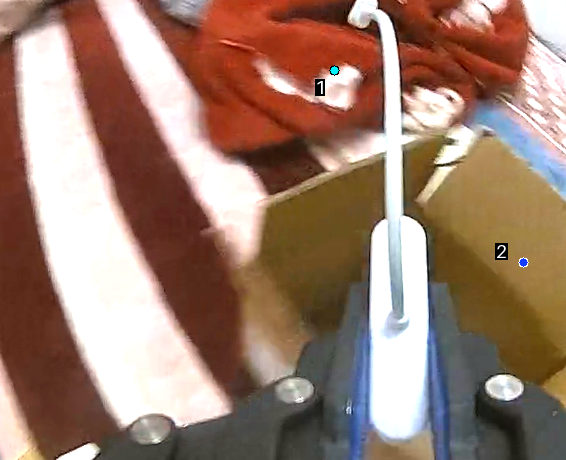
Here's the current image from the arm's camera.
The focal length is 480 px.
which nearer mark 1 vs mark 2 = mark 2
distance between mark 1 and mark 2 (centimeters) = 29.6
